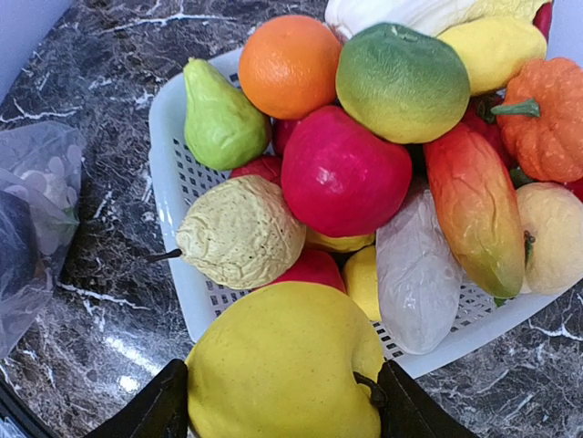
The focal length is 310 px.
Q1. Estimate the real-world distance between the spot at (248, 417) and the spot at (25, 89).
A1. 654 mm

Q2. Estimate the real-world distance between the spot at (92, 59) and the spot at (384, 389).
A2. 557 mm

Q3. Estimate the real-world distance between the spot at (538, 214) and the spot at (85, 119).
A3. 503 mm

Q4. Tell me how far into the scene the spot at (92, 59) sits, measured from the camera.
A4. 396 mm

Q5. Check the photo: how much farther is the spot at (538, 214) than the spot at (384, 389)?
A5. 49 mm

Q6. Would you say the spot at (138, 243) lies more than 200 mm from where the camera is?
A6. yes

